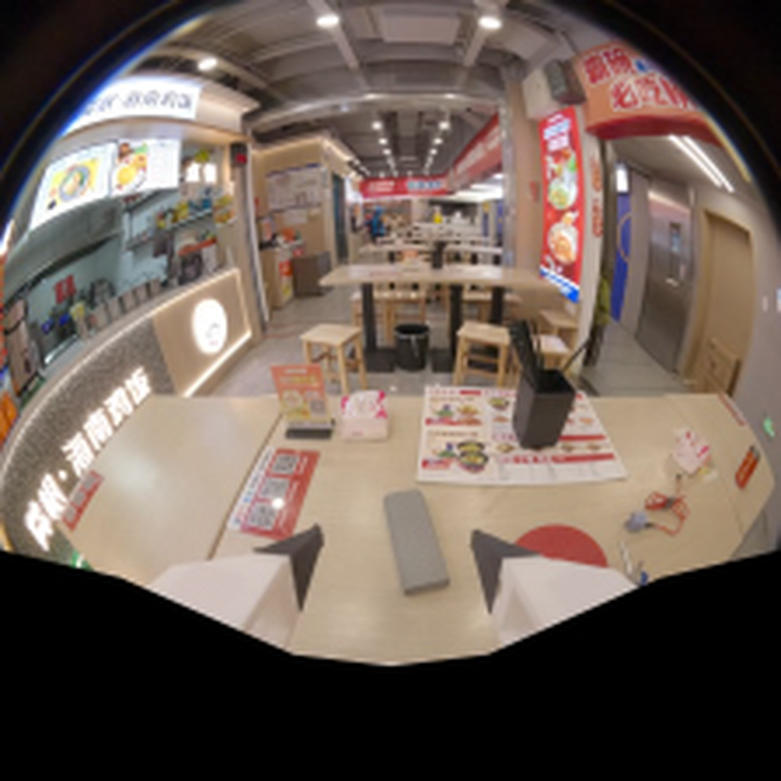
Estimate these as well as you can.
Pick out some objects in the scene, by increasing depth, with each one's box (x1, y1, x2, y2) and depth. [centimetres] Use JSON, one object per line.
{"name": "red round mat", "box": [516, 526, 607, 568], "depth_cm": 35.6}
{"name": "gray rectangular case", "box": [384, 488, 450, 593], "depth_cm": 39.3}
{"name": "tabletop sign stand", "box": [272, 363, 335, 439], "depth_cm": 56.0}
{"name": "paper menu", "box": [418, 387, 628, 485], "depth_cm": 58.1}
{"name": "wooden stool", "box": [453, 321, 509, 387], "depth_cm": 178.5}
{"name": "wooden stool", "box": [300, 324, 366, 394], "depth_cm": 184.8}
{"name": "illuminated menu board", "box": [540, 108, 586, 300], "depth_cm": 185.5}
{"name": "wooden stool", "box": [537, 310, 579, 349], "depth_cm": 199.7}
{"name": "black trash bin", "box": [394, 324, 429, 373], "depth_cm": 212.9}

